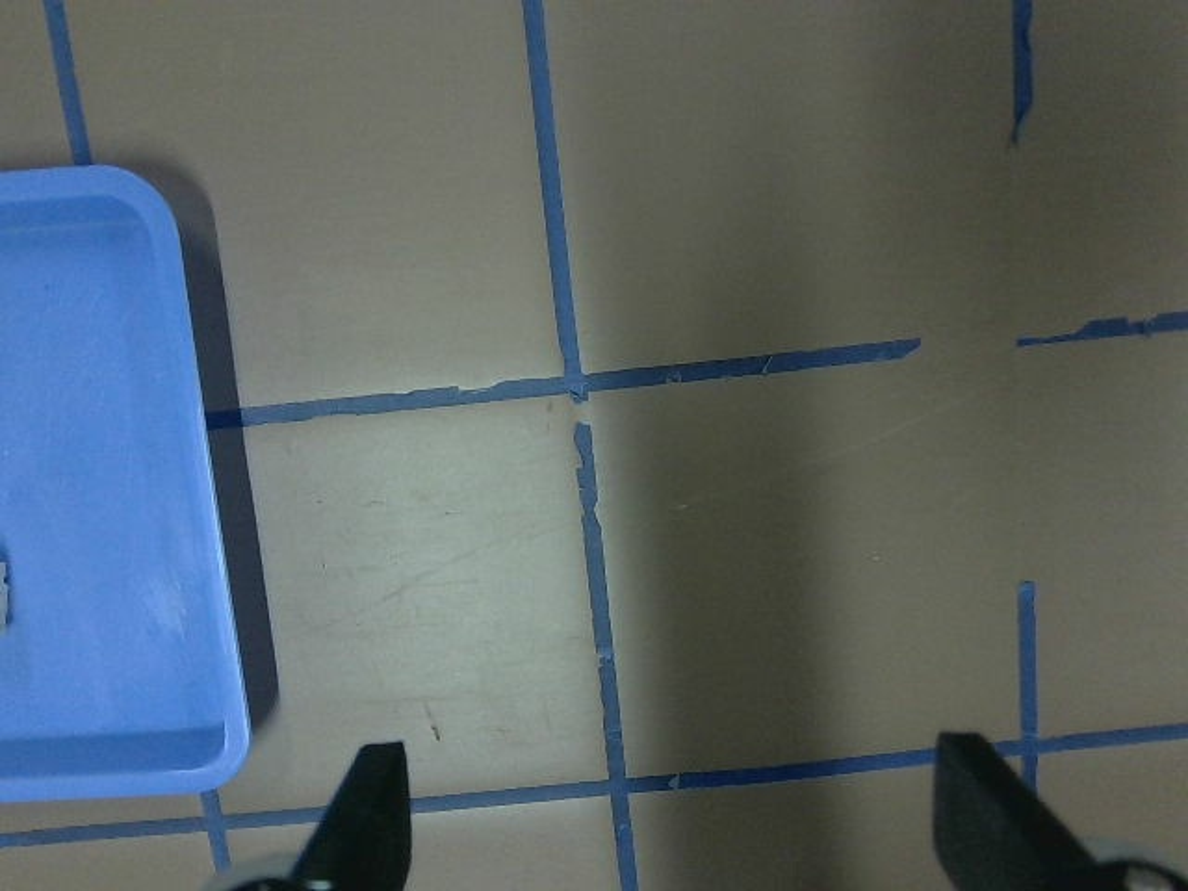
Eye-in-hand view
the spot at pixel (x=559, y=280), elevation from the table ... 0.0 inches.
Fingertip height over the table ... 12.4 inches.
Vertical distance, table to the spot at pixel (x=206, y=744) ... 0.7 inches.
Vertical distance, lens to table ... 18.2 inches.
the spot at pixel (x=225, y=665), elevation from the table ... 1.1 inches.
